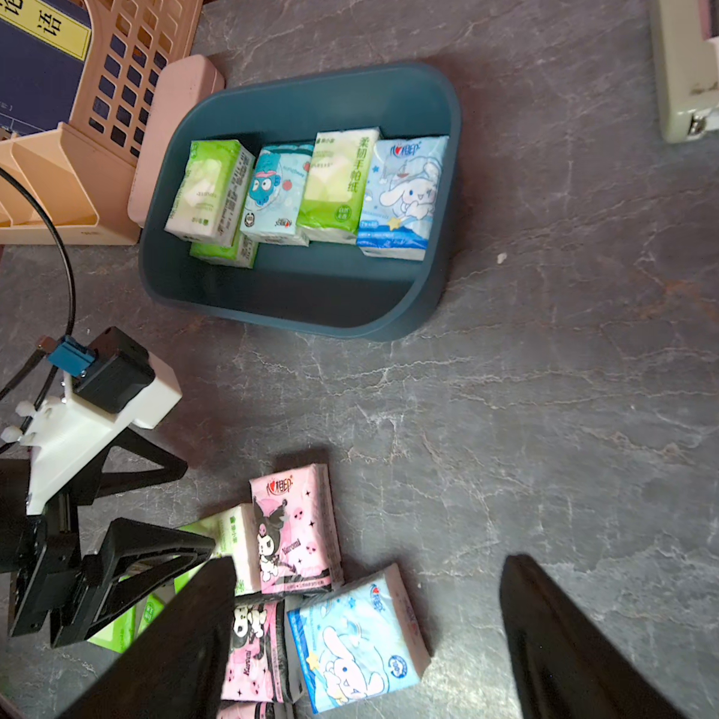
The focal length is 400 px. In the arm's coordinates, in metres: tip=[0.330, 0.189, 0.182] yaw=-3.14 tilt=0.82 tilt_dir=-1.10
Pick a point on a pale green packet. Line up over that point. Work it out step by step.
Pale green packet: pixel (328, 215)
Going straight down, the gripper lands at: (485, 510)
Error right in the picture ≈ -0.092 m
Error up in the picture ≈ 0.185 m
Picture right, in the arm's axes = (cos(yaw), sin(yaw)) = (cos(-3.14), sin(-3.14)) = (-1.000, -0.002)
Picture up, in the arm's axes = (-sin(yaw), cos(yaw)) = (0.002, -1.000)
Move = error right × picture right + error up × picture up = -0.092 × (-1.000, -0.002) + 0.185 × (0.002, -1.000) = (0.092, -0.185) m
Target = tip + move = (0.330, 0.189) + (0.092, -0.185) = (0.422, 0.004) m
Distance to move = √(0.092² + (-0.185)²) = 0.207 m
Already lined up (within 0.02 m)? 0.207 ≥ 0.02, so no
